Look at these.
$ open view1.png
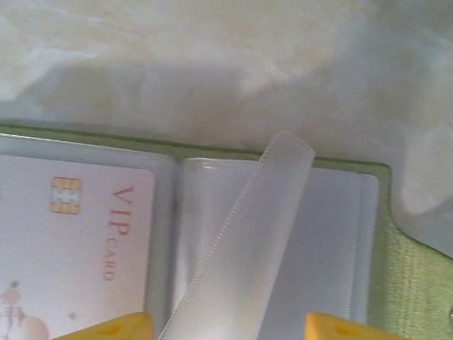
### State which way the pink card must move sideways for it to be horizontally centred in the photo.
Right.

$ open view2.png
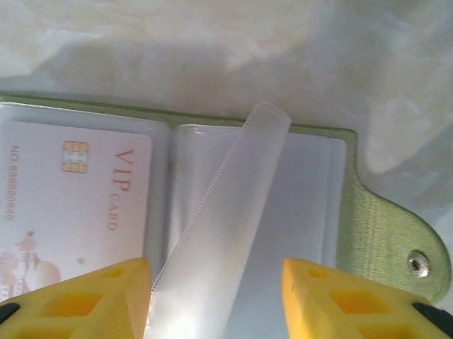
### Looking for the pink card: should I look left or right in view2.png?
Left.

